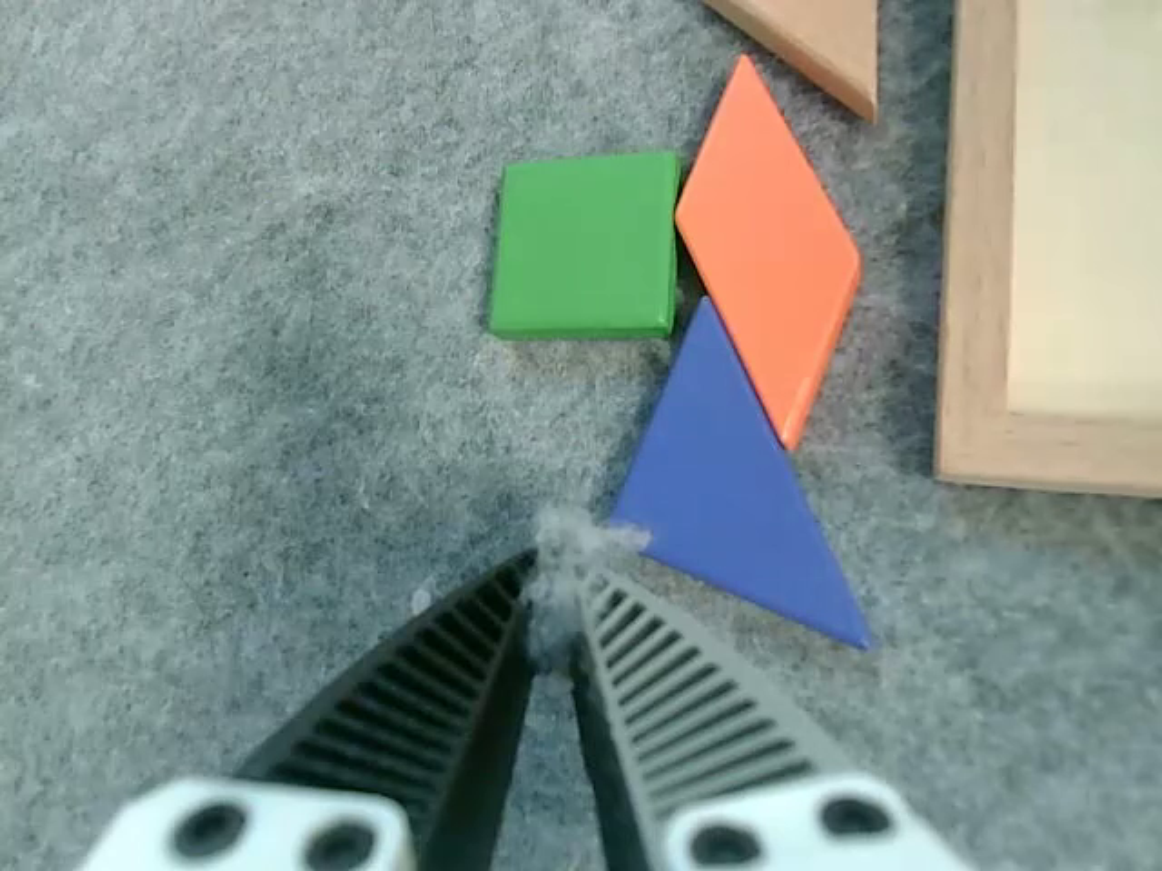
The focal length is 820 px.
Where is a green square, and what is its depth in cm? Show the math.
Pixel: (585, 247)
Edge pixels: (494, 244), (676, 244)
Apparent span = 676 - 494 = 182 px
Actual span ~ 3.7 cm
Depth = focal length * actual span / apparent span = 820 * 3.7 / 182 = 16.7 cm
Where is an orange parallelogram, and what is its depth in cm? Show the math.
Pixel: (772, 274)
Edge pixels: (702, 284), (839, 217)
Apparent span = sqrt((839 - 702)**2 + (284 - 217)**2) = 153 px
Actual span ~ 2.5 cm
Depth = focal length * actual span / apparent span = 820 * 2.5 / 153 = 13.4 cm
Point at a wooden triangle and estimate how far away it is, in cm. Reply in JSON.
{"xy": [817, 44], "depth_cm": 14.8}
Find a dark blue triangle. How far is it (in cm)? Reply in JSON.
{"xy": [728, 492], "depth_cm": 13.8}
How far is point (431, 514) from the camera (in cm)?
16.7
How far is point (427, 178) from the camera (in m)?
0.183
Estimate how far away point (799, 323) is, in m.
0.139
